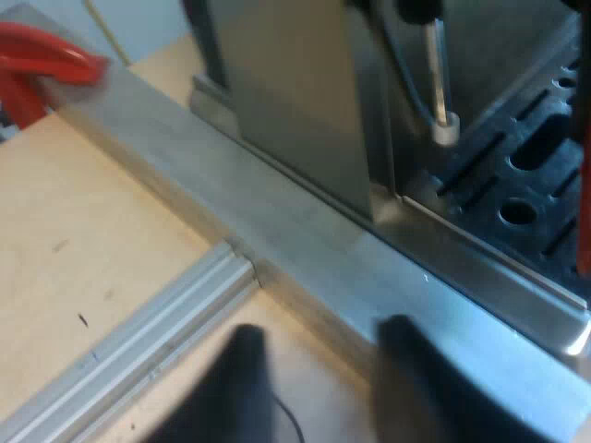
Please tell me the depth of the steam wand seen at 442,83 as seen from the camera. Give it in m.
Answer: 0.28
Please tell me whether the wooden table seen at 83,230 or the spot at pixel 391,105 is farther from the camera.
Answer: wooden table seen at 83,230
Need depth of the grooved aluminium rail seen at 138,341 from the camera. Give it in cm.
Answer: 32
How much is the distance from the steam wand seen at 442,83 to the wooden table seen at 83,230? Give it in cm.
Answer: 27
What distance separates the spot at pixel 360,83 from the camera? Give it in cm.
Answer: 26
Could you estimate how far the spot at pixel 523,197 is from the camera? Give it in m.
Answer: 0.31
